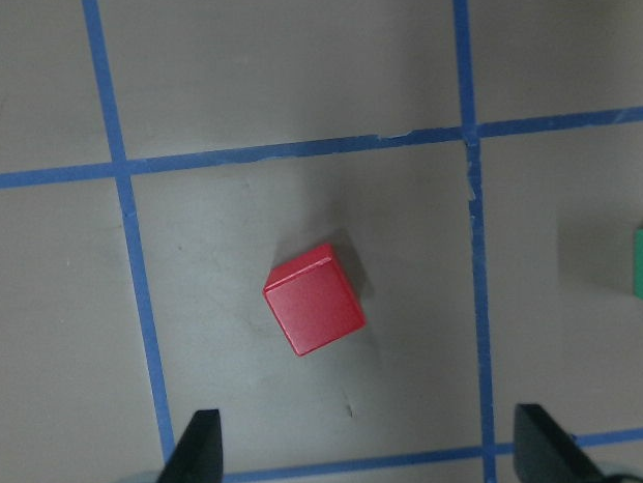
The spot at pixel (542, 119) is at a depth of 28cm.
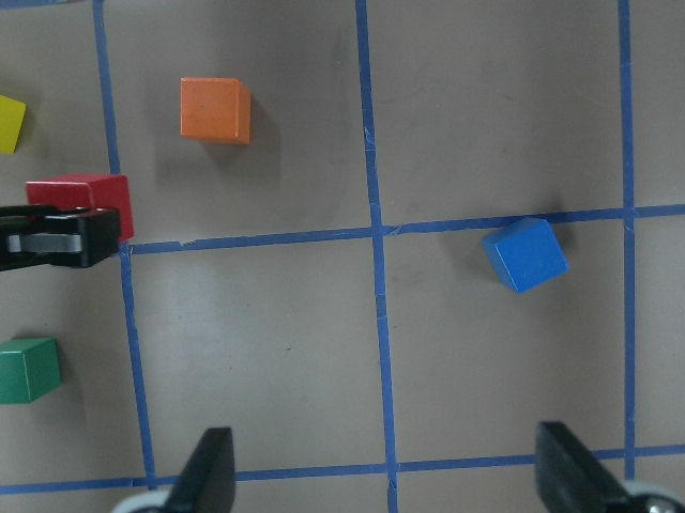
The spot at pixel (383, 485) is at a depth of 51cm.
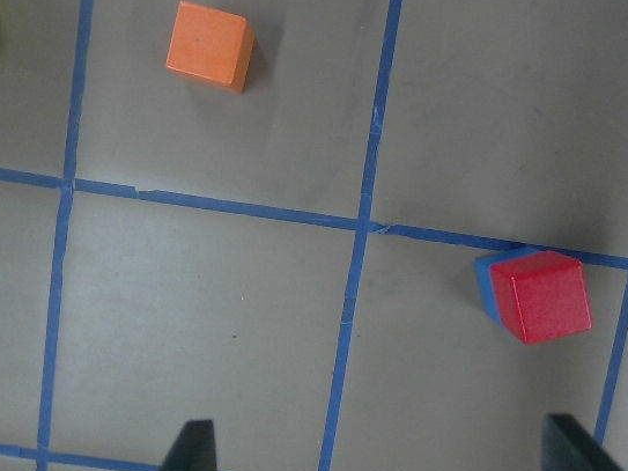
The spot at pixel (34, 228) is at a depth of 46cm.
